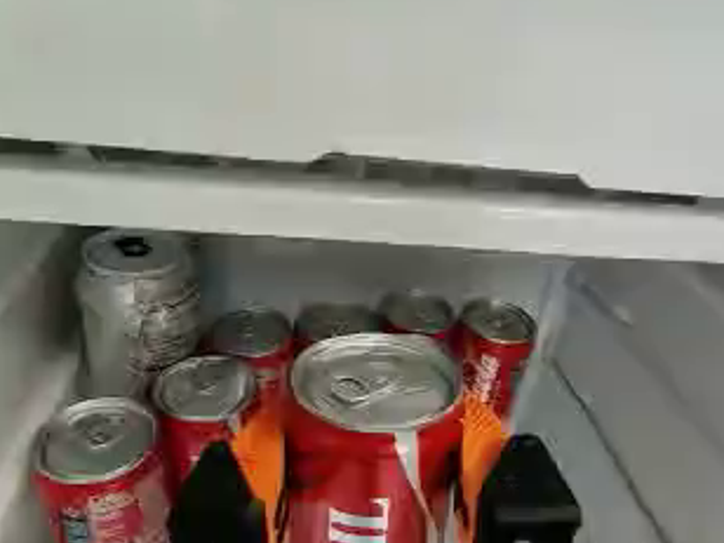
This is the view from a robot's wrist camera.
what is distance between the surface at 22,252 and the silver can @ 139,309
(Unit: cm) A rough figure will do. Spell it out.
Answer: Six centimetres
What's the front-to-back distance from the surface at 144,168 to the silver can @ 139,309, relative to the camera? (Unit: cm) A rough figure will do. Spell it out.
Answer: Fourteen centimetres
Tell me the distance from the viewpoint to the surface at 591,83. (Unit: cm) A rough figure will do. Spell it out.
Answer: Sixteen centimetres
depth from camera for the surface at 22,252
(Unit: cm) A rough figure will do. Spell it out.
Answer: Twenty-six centimetres
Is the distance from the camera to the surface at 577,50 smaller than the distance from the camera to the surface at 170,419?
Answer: Yes
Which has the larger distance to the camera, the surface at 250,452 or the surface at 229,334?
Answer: The surface at 229,334
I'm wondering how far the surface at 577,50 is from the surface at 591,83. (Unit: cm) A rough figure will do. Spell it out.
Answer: One centimetre
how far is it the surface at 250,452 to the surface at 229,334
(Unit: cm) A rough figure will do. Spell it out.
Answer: Nineteen centimetres
